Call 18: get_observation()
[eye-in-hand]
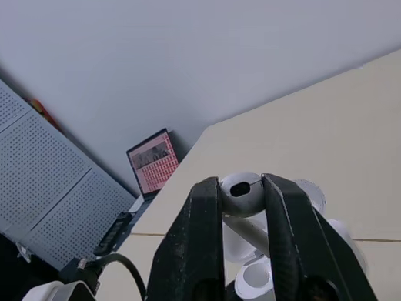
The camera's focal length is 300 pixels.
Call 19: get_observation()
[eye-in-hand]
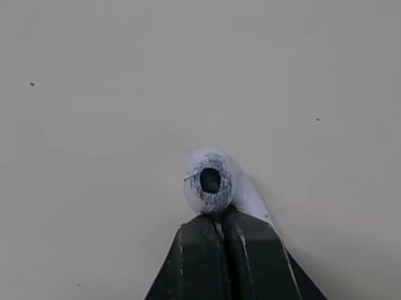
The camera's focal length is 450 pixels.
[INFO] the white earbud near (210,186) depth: 9.9 cm.
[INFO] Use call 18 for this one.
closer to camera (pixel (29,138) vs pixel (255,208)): Pixel (255,208).
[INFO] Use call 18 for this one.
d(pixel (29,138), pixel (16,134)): 4.8 cm.
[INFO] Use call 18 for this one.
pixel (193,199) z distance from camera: 8.0 cm.
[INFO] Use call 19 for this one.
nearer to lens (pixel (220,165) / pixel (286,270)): Pixel (286,270).
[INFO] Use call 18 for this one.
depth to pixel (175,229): 7.4 cm.
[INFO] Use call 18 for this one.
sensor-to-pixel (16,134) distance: 125.0 cm.
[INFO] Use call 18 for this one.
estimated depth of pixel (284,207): 7.4 cm.
